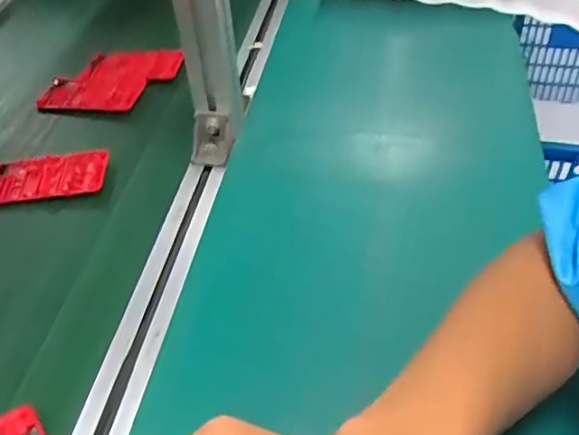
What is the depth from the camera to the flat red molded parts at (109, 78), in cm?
69.5
